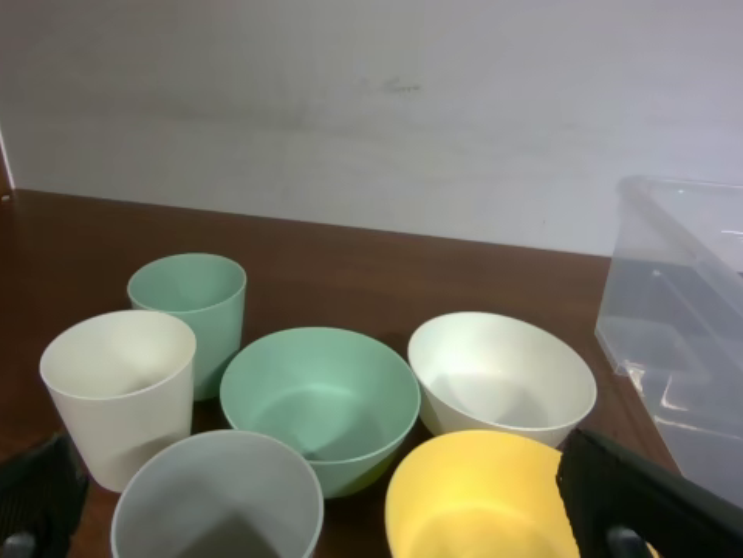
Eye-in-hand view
Does moving the gripper forward 20 inches result in the fingertips passing the green cup seen at column 319, row 386? (Y/N) -> Y
Should the gripper move down or up in the image if it needs to close in on the container seen at column 220, row 498? -> down
Suppose the container seen at column 220, row 498 doesn't move. Would the green cup seen at column 319, row 386 have to travel farther from the camera or closer to the camera to reach it? -> closer
Seen in this image, does the gripper lie right or left of the container seen at column 220, row 498? -> right
is the green cup seen at column 319, row 386 down or up from the container seen at column 220, row 498 in the frame -> up
